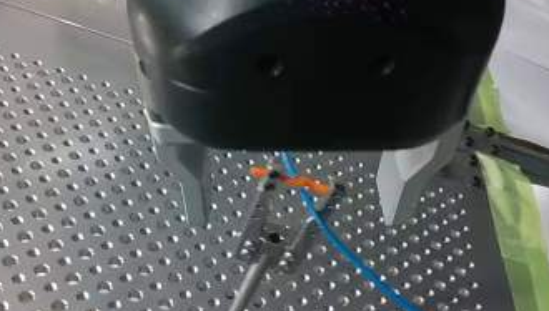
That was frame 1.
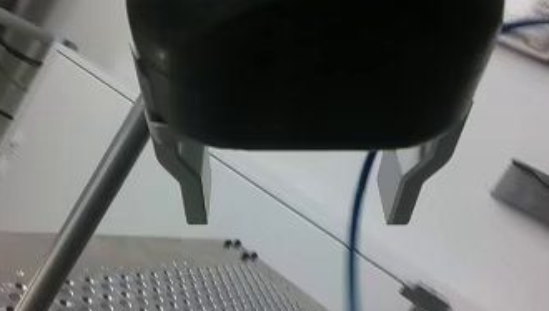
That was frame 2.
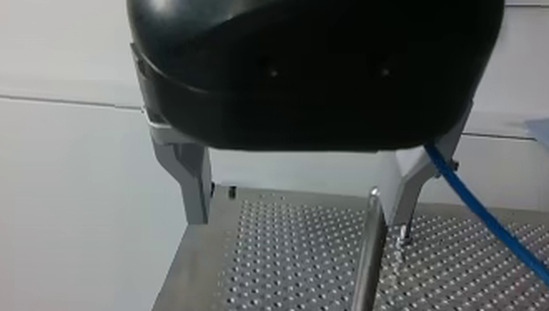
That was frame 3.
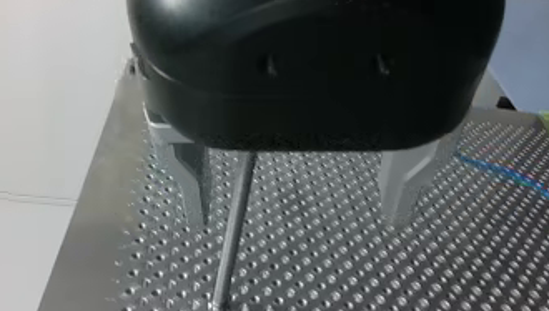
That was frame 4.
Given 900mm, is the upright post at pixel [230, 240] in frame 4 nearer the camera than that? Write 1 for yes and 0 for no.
1
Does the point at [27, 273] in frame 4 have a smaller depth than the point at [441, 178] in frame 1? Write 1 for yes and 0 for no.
0
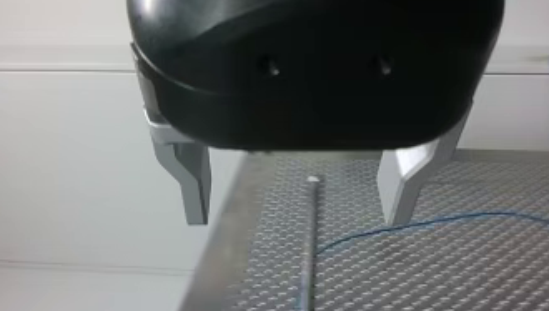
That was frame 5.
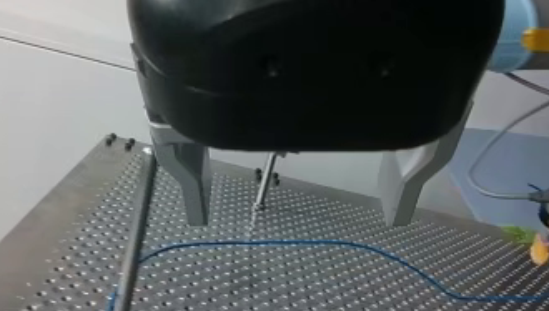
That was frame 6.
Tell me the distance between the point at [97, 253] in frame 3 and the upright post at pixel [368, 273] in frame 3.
approx. 1143mm
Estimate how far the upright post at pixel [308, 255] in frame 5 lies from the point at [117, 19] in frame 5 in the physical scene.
approx. 1326mm
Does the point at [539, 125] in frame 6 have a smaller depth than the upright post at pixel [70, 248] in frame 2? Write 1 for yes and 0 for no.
0
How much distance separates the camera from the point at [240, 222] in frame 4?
approx. 345mm
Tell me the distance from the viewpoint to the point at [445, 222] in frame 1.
approx. 449mm
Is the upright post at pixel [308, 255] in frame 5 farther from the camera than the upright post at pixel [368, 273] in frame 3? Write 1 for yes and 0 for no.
1
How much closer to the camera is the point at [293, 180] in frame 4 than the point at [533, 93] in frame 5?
735mm
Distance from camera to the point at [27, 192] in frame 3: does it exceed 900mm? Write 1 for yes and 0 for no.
1
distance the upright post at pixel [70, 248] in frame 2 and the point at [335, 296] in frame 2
approx. 945mm
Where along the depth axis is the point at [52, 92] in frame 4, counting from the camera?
approx. 1270mm
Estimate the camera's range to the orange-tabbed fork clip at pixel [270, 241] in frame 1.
approx. 225mm
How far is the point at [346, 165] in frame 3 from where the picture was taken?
approx. 1193mm
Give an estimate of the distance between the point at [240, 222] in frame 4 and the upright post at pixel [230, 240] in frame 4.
approx. 17mm
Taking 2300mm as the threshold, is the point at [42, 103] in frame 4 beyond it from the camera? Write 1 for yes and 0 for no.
0
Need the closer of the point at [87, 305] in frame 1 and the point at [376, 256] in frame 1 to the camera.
the point at [87, 305] in frame 1
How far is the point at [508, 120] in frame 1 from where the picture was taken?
approx. 601mm
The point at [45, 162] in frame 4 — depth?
approx. 1380mm
